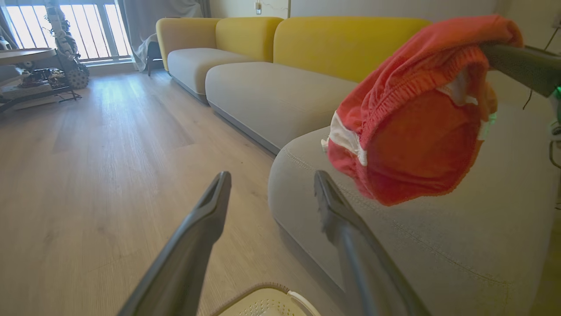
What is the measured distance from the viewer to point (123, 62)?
298.6 cm

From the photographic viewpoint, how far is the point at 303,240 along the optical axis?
0.545 meters

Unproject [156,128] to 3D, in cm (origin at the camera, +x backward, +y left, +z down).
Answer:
(-141.2, 80.8, -15.6)

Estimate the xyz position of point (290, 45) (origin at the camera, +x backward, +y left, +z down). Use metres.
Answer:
(-1.560, -0.089, -0.782)

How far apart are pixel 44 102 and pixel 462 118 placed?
2849mm

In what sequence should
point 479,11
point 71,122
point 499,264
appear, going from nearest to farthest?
1. point 499,264
2. point 479,11
3. point 71,122

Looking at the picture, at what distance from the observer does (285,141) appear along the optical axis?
3.050ft

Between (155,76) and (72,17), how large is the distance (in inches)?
49.91

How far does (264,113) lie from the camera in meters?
1.007

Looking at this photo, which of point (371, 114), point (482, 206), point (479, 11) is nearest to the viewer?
point (371, 114)

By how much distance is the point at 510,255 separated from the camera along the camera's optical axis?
28.7 centimetres

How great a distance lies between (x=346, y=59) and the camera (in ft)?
3.929

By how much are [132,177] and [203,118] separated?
70.2 cm

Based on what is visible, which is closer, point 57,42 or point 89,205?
point 89,205

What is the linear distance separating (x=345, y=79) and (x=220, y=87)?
29.62 inches

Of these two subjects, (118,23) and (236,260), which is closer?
(236,260)

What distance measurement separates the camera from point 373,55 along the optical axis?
106.6 centimetres

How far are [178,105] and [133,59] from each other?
189.2 centimetres

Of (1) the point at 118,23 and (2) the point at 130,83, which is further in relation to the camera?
(1) the point at 118,23

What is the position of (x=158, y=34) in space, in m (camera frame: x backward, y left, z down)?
(-2.395, 1.362, -1.348)

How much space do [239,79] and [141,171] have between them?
69.1 centimetres

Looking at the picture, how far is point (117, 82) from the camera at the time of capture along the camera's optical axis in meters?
2.499

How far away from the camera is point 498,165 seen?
443 mm
